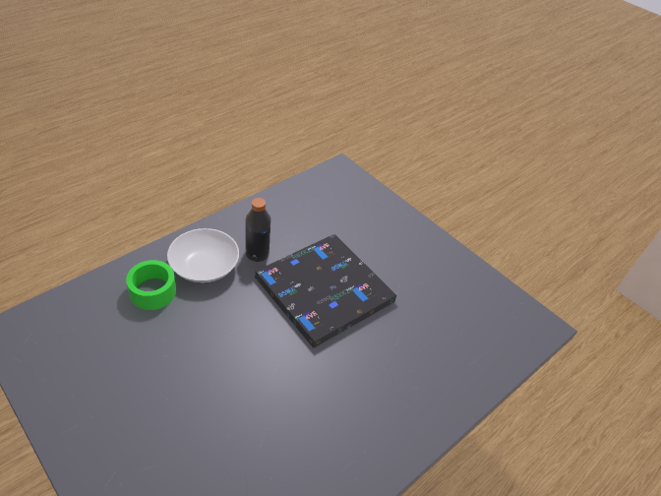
the bowl at <203, 255> depth (from camera)	4.3 ft
the box at <325, 289> depth (from camera)	4.1 ft
sensor-to-bottle at <258, 231> distance	4.1 ft
sensor-to-spot at <280, 290> distance	4.1 ft
the spot at <355, 188> camera distance	5.1 ft
